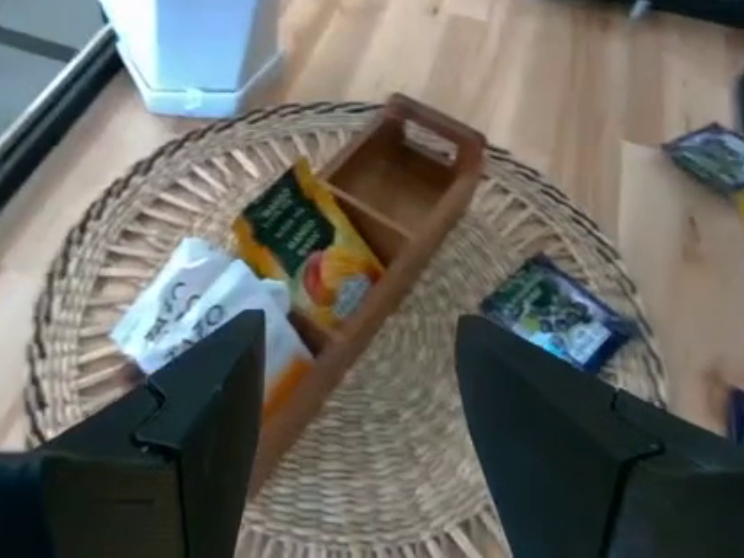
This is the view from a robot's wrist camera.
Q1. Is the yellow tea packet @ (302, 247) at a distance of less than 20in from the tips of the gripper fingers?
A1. Yes.

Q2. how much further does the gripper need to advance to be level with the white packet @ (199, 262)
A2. Roughly 6.2in.

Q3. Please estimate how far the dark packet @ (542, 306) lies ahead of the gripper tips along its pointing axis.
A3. Roughly 8.8in.

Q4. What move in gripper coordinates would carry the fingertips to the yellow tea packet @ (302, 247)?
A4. Left: 0.8in, down: 2.2in, forward: 7.9in.

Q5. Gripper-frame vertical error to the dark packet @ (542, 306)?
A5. Down: 4.0in.

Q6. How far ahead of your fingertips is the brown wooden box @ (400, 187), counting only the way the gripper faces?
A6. Roughly 11.7in.

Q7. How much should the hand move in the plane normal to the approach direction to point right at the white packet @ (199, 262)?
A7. Left: 2.7in, down: 1.9in.

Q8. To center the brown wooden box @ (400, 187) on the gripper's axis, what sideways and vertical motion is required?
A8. Right: 1.8in, down: 1.9in.

